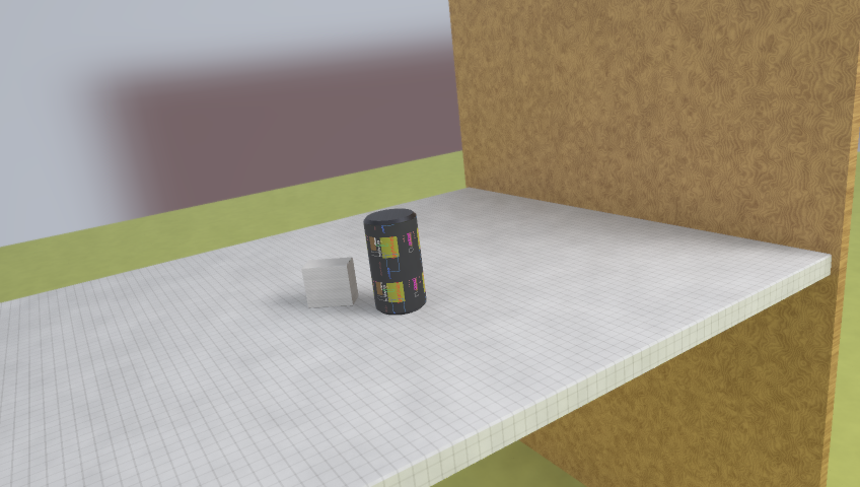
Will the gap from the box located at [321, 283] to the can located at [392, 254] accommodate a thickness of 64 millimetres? no
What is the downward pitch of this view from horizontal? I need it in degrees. about 17 deg
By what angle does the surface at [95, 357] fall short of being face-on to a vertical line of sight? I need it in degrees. about 0 deg
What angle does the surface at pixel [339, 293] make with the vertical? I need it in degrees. about 0 deg
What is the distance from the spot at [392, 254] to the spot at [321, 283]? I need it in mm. about 125 millimetres
